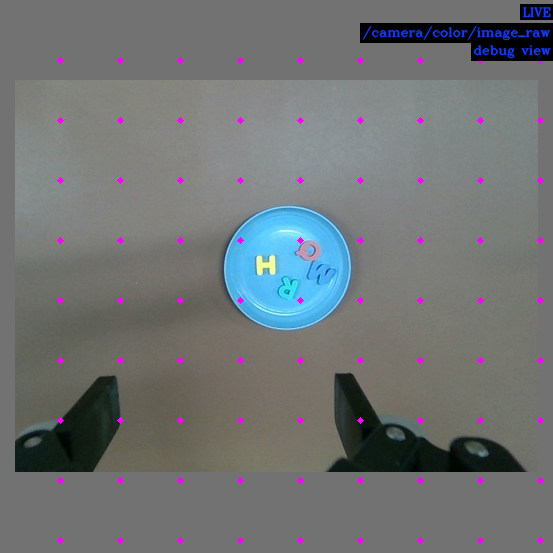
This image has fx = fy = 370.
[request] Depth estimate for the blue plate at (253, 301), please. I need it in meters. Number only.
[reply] 0.594
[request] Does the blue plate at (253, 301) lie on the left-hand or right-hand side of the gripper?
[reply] right
